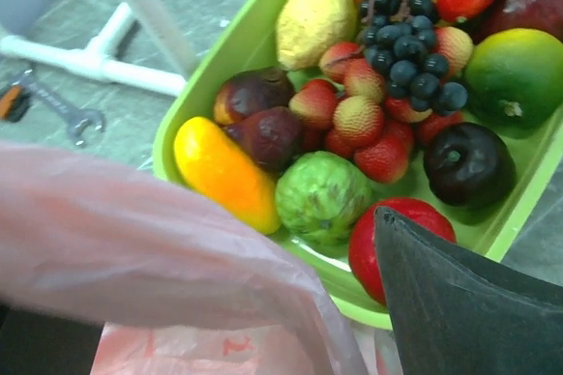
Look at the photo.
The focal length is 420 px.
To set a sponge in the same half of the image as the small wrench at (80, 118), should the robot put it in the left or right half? left
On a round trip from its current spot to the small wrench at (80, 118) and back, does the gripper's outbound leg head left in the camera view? yes
